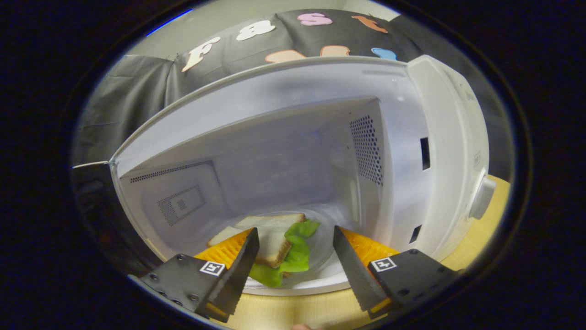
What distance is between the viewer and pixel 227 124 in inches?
2.78

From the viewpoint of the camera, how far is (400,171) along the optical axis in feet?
0.237

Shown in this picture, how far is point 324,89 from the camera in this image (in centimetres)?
6.2

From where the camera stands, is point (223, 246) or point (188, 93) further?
point (188, 93)

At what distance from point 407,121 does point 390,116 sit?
0.52 inches

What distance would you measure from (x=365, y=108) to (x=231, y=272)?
0.148m

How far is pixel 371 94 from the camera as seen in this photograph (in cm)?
6.1

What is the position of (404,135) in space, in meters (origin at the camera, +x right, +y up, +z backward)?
(0.065, 0.022, -0.066)

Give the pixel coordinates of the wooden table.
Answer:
(480,238)

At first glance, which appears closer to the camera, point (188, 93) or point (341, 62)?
point (341, 62)

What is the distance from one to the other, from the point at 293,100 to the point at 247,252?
128 mm

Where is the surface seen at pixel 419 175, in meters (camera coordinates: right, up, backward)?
(0.083, -0.005, -0.071)

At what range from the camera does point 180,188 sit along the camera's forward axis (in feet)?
0.648

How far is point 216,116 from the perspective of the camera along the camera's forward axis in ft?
0.225

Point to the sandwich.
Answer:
(274, 243)

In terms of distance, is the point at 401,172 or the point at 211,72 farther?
the point at 211,72

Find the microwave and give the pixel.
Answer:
(293, 151)

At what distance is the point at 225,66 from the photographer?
1.478 ft

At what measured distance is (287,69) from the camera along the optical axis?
59mm

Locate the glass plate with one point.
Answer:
[320,238]

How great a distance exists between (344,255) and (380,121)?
11.9cm
